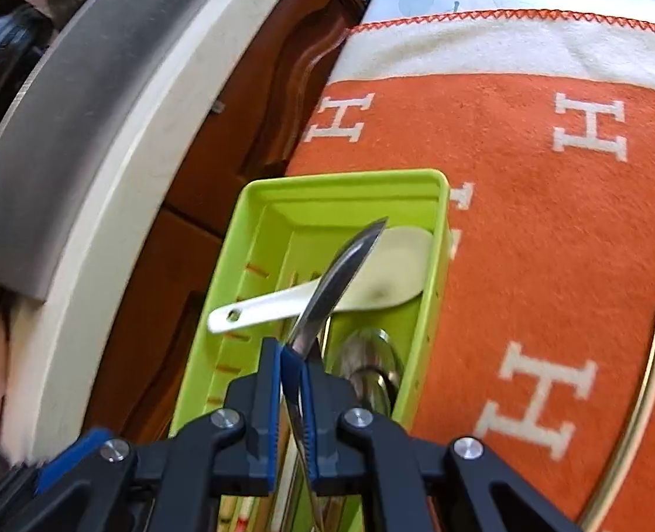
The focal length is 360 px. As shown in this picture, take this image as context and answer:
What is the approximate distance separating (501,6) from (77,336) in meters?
0.401

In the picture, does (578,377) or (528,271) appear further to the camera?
(528,271)

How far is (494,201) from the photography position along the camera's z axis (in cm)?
17.2

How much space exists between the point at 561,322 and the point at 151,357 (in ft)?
0.949

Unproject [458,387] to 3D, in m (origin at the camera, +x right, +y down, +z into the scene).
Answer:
(0.062, 0.056, 0.153)

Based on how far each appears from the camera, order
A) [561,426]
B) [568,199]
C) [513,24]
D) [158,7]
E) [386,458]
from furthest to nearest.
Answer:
[158,7]
[513,24]
[568,199]
[561,426]
[386,458]

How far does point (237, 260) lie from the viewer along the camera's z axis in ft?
0.649

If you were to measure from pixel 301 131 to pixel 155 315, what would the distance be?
0.232 meters

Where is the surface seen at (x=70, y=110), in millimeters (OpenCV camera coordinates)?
(-188, -116, 197)

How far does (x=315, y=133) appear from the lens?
0.253 metres

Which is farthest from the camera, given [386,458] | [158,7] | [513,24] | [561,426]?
[158,7]

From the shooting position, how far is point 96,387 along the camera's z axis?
227mm

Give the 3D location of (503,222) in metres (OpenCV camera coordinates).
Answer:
(0.090, -0.021, 0.166)

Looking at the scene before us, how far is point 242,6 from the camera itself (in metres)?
0.234

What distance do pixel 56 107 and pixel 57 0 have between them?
0.612 metres

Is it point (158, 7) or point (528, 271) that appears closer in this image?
point (528, 271)

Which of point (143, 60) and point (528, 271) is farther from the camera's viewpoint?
point (143, 60)

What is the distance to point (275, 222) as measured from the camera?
21.8 centimetres

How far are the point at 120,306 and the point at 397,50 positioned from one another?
0.292 m

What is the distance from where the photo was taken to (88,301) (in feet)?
0.640

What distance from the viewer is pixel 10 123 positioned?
0.161 metres

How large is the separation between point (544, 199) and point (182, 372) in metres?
0.314

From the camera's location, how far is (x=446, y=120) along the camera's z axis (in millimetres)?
201
